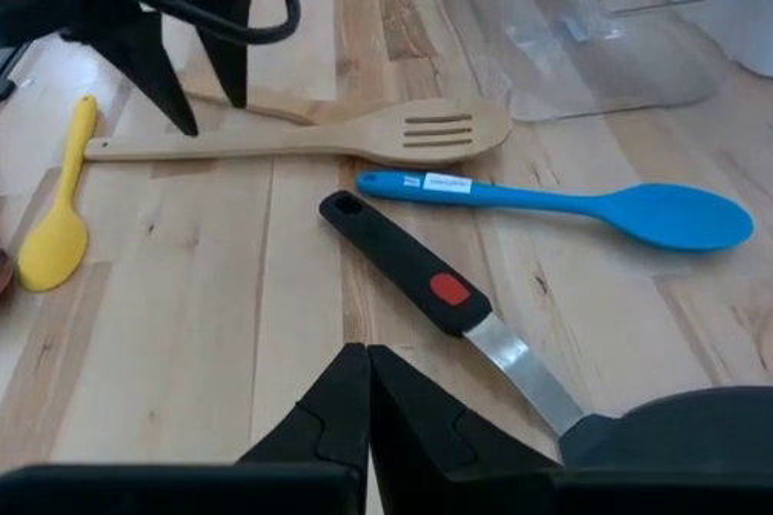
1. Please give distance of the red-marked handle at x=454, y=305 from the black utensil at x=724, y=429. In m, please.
Approximately 0.106 m.
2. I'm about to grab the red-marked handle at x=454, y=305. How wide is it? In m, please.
Approximately 0.024 m.
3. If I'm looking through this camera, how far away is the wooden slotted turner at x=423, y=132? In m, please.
Approximately 0.319 m.
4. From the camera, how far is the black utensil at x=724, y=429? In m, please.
Approximately 0.176 m.
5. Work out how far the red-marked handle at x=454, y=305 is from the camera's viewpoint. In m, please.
Approximately 0.227 m.
